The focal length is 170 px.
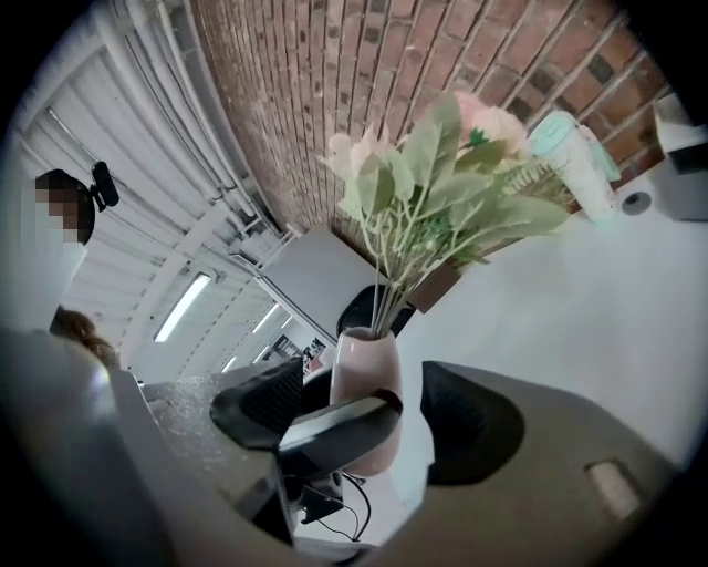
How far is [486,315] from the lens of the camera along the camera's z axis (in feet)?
1.065

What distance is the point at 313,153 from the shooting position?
2.136ft

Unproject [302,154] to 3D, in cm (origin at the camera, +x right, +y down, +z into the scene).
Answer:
(-27.1, -63.3, 70.1)

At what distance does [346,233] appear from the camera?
1.104 m

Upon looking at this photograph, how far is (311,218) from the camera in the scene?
1.322m

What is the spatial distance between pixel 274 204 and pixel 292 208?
18.40 inches

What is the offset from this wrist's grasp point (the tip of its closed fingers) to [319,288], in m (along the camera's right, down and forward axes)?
(-0.218, -0.006, 0.883)

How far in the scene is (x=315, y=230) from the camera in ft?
3.530

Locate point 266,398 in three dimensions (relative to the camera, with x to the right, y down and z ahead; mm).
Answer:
(-36, 47, 54)

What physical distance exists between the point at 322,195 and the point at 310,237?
28.3cm

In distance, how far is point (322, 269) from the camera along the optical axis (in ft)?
3.341

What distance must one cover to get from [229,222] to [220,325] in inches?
100.49

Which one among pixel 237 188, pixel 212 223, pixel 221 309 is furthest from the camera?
pixel 221 309

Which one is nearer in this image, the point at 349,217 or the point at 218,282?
the point at 349,217

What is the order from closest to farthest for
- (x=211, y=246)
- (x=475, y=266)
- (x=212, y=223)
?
(x=475, y=266), (x=212, y=223), (x=211, y=246)

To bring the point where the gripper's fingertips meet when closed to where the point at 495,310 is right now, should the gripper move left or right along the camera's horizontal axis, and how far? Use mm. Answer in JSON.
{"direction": "right", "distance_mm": 314}

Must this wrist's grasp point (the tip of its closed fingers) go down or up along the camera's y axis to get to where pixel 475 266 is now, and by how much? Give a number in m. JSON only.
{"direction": "up", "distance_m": 0.103}

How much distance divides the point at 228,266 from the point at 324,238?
2.401 metres

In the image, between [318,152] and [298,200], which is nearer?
[318,152]

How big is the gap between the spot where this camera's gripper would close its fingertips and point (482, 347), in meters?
0.318

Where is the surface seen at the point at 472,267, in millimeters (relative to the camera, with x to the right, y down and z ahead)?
(416, -47, 527)

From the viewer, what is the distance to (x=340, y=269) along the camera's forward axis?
1029 millimetres

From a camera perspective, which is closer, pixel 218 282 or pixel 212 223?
pixel 212 223

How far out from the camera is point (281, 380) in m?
0.065

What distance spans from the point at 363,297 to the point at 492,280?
2.249 ft

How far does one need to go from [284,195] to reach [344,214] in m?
0.746

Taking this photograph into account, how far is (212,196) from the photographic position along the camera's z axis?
1.158m
